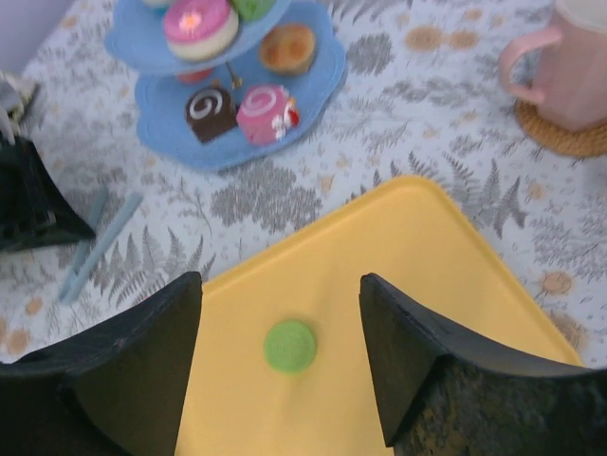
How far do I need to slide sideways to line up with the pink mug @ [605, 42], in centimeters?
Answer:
right 21 cm
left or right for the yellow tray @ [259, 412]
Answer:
left
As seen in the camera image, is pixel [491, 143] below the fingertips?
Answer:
no
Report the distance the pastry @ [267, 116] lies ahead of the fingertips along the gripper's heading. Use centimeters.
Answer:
27 cm
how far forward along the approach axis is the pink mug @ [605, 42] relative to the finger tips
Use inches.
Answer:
7 in
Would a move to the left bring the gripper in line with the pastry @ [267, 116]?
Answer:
yes
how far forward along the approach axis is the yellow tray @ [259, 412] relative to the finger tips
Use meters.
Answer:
0.02 m
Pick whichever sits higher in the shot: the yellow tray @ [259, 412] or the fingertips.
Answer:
the fingertips
